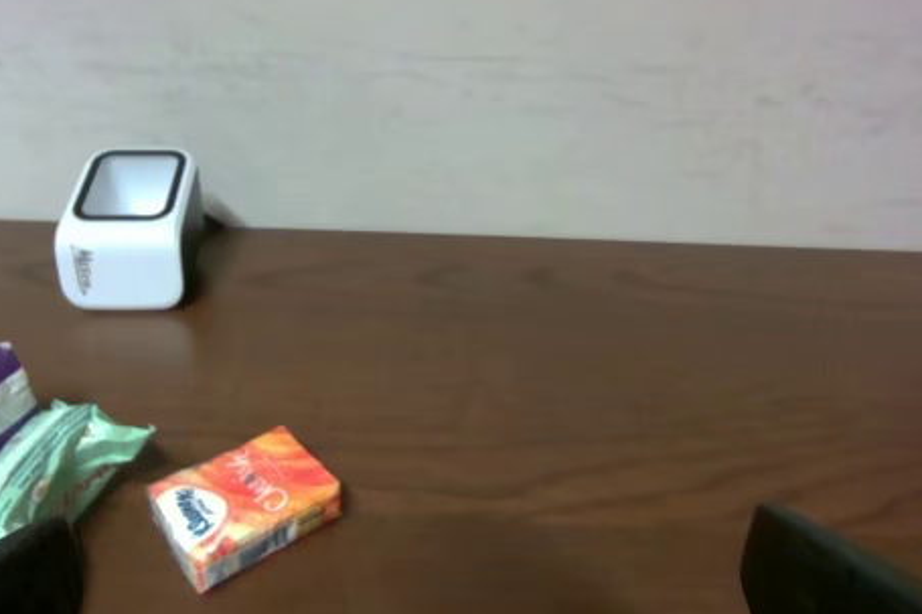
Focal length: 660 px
Q1. The orange box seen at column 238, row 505 - right of the hand or not? (Y/N)
A1. N

Q2. Still short of the orange box after the jaws advance 4in straight ahead? (Y/N)
A2. Y

